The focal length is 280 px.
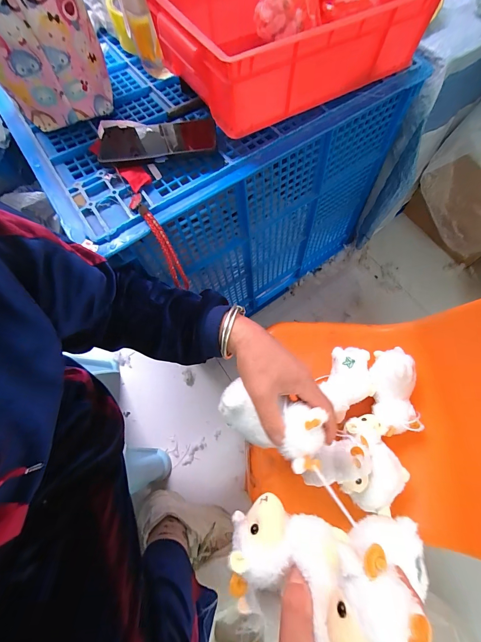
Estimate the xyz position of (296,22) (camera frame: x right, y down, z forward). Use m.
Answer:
(0.084, -0.446, 0.388)

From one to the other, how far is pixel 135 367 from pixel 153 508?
13.96 inches

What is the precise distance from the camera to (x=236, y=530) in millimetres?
269

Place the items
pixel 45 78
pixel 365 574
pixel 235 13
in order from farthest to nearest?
pixel 235 13
pixel 45 78
pixel 365 574

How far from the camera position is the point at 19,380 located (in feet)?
0.813

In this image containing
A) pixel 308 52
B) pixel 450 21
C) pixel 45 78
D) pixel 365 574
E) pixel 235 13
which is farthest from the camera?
pixel 450 21

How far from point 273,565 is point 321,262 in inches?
30.62

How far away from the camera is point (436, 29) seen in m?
0.471

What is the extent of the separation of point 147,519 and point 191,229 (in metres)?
0.575

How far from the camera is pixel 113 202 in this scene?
1.256 feet

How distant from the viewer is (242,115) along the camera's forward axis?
35.7 centimetres

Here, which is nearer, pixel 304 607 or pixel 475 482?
pixel 304 607

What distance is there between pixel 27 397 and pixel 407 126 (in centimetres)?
77.3

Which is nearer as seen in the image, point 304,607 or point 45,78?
point 304,607

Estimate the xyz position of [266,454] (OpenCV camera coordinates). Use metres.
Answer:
(0.042, 0.202, 0.453)

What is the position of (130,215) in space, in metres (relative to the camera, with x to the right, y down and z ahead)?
(-0.142, -0.139, 0.370)

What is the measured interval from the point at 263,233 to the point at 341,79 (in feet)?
0.896

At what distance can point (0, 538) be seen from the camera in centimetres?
21.7

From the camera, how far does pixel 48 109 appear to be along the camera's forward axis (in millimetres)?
404

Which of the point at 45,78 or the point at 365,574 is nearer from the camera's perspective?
the point at 365,574

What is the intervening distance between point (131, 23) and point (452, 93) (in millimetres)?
625

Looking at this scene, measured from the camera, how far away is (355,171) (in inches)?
22.90

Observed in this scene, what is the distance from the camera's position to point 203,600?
0.498 meters
